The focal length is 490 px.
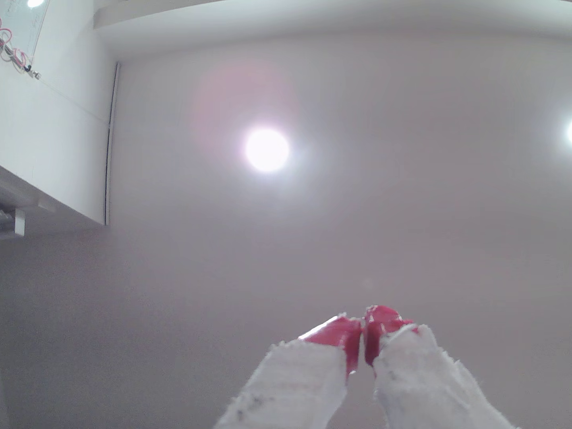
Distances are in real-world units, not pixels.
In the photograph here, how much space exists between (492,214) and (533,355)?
36.3 centimetres

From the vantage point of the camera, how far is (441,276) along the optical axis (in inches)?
42.41

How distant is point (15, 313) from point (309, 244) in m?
0.901

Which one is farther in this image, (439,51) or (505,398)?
(439,51)

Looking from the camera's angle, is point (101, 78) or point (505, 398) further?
point (101, 78)

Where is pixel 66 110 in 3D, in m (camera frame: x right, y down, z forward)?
(-0.537, -0.253, 1.047)

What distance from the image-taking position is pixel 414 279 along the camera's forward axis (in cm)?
108.5

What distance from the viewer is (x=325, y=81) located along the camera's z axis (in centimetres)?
123.4

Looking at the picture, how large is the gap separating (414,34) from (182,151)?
27.74 inches

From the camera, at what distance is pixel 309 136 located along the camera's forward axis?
120.3 centimetres

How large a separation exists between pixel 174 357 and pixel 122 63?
870 mm

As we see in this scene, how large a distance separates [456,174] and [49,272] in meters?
1.118

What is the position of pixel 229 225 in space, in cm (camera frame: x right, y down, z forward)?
(-13.5, 2.5, 117.8)

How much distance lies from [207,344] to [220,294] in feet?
0.412

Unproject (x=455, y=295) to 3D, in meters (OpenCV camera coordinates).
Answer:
(0.385, 0.187, 1.062)

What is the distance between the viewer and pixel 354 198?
45.26 inches

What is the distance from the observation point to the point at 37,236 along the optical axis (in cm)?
124.5

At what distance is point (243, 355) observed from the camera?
3.602 ft

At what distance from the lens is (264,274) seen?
3.734 ft

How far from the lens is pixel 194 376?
1.101 meters
